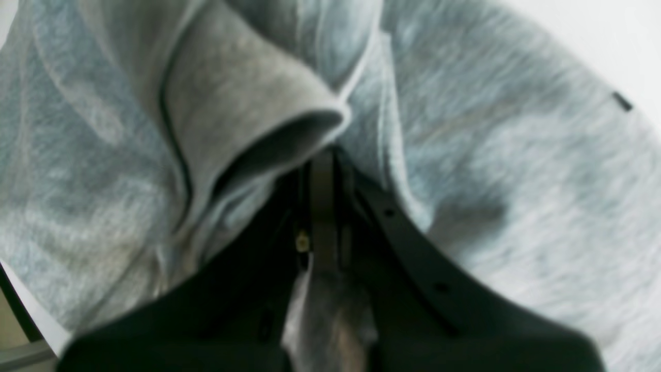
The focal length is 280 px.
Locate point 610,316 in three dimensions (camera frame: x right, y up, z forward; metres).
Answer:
(0.097, -0.045, 0.096)

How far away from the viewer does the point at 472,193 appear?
0.321 ft

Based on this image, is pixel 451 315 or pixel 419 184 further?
pixel 419 184

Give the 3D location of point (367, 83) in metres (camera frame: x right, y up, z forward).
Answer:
(0.014, 0.038, 0.105)

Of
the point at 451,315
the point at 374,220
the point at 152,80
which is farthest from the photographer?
the point at 152,80

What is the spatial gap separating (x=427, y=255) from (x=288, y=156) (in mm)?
66

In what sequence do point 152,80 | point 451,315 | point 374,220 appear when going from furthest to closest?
point 152,80 → point 374,220 → point 451,315

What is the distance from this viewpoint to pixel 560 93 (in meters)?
0.10

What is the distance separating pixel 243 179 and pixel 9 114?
138 millimetres

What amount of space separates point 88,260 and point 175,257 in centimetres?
4.9

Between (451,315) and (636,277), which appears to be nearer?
(451,315)

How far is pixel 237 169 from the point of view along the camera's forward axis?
11.7 cm

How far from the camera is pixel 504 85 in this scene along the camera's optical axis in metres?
0.10

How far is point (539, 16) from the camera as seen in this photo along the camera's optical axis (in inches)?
4.01

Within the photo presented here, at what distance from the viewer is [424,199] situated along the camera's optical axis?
0.10 metres

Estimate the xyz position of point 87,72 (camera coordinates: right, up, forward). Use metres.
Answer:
(-0.115, 0.054, 0.132)

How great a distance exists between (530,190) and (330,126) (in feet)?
0.24

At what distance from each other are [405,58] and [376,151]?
0.04 m

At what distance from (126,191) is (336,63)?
0.11 metres

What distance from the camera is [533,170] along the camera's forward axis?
0.10 meters

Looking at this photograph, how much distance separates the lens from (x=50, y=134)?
0.447ft

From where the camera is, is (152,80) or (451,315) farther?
(152,80)

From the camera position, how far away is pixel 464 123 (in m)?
0.10
